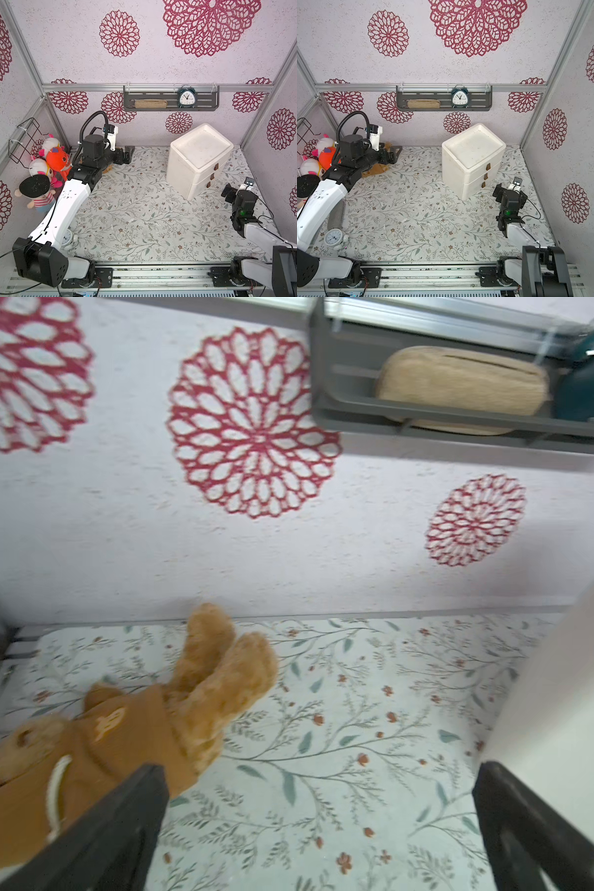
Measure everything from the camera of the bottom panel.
- Is the brown plush bear @ (123, 735) leftwards compared to the claw?
= yes
- Determine the axial distance between the fingertips and the brown plush bear @ (123, 735). Answer in centimeters. No need to be exact. Number only.
= 16
